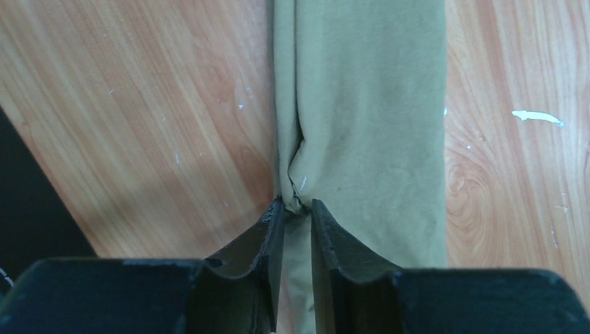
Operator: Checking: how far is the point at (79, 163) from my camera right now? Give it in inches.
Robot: Estimated at 6 inches.
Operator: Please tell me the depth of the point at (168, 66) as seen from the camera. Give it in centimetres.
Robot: Around 14 centimetres.
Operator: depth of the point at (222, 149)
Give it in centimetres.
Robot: 15 centimetres from the camera.
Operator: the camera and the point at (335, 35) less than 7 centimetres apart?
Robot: Nope
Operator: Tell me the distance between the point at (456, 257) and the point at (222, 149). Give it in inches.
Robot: The distance is about 6 inches.
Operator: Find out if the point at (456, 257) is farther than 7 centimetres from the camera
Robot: Yep
